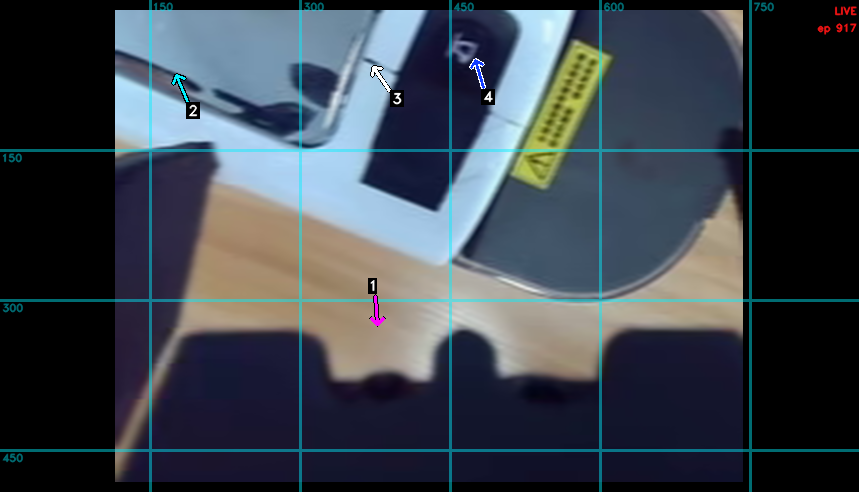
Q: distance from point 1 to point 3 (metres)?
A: 0.275 metres
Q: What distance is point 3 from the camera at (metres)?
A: 0.140 metres
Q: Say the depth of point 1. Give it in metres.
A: 0.402 metres
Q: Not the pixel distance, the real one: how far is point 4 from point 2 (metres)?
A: 0.066 metres
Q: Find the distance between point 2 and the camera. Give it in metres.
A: 0.146 metres
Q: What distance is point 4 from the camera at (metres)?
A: 0.138 metres
